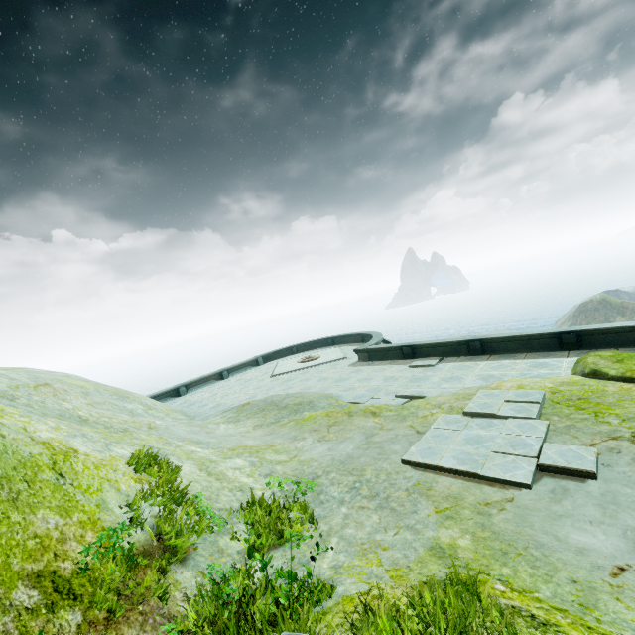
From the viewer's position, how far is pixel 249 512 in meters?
5.54

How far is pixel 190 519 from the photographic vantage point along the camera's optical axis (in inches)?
193

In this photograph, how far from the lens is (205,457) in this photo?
7.63 metres

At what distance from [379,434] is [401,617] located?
18.2 feet

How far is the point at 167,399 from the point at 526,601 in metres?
23.9

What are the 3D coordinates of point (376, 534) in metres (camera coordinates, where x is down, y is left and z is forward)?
(3.44, -0.94, 5.04)

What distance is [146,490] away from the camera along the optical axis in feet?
15.8

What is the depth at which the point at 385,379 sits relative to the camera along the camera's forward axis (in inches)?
612

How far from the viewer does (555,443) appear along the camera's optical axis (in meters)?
6.40

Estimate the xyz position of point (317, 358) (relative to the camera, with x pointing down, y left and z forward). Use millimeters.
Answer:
(3228, 39, 24891)

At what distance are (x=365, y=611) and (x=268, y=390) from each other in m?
16.6

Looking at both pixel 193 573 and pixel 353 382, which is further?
pixel 353 382

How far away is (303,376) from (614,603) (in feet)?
57.8

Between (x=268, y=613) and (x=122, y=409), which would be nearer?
(x=268, y=613)

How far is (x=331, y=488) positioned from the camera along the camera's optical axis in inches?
258

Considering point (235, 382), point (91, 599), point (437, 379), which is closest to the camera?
point (91, 599)

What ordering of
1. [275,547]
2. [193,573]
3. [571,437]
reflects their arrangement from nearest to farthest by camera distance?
[193,573] → [275,547] → [571,437]

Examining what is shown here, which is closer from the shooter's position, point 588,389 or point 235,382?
point 588,389

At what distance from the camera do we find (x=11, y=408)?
17.8 ft

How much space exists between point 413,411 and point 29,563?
862cm

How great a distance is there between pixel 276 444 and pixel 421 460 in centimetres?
422

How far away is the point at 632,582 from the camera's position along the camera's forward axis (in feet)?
11.7

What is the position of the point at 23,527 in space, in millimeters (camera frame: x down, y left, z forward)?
(2497, 3500, 3777)
